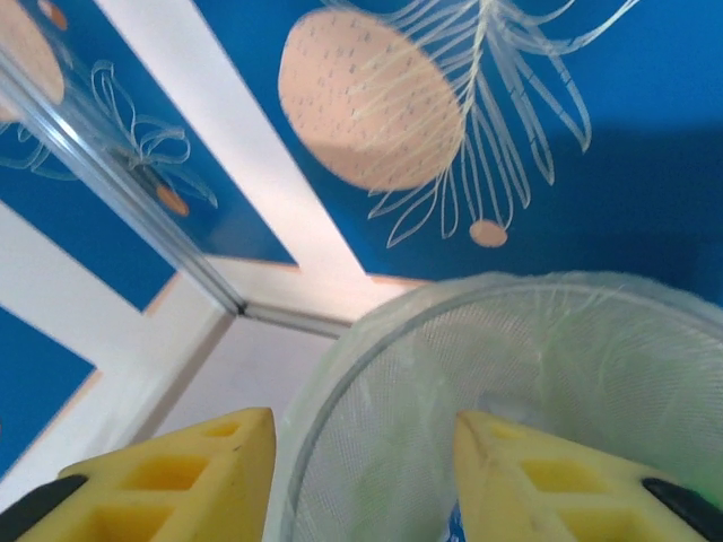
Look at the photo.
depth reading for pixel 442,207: 41.7 cm
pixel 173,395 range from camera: 79.8 cm
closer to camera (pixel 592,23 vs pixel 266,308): Pixel 592,23
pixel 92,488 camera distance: 6.0 cm
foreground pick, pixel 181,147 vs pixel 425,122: Pixel 425,122
